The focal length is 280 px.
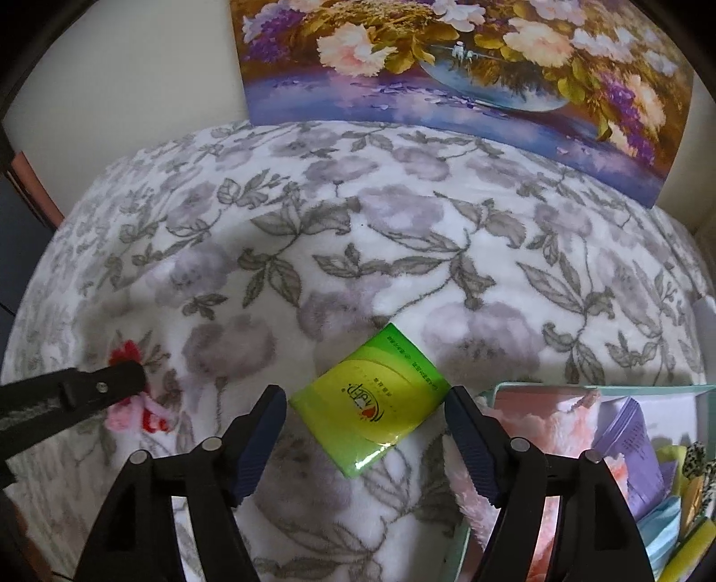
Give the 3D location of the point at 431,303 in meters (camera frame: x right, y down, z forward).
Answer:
(0.042, -0.007, 0.164)

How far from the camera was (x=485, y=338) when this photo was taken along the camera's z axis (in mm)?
152

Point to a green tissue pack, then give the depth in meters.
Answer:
(368, 403), 0.119 meters

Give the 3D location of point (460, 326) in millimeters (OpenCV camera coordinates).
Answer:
(58, 6, 157)

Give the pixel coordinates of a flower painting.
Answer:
[447, 67]

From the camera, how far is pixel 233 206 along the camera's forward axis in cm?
21.8

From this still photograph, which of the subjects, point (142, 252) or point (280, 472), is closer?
point (280, 472)

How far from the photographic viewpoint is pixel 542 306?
159 mm

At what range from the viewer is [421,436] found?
0.433ft

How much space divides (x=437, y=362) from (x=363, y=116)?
0.295 m

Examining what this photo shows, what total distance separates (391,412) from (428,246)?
0.117 metres

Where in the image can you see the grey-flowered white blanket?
(358,223)

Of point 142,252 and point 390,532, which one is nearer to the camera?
point 390,532

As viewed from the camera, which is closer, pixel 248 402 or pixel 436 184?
pixel 248 402

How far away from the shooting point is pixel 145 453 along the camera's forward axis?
60 millimetres

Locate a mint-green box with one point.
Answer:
[662, 388]

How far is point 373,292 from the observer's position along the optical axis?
170mm

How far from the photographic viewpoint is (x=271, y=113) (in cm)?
28.0

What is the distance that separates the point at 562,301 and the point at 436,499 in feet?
0.508

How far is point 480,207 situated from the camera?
0.604 ft

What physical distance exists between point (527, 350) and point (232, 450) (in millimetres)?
162
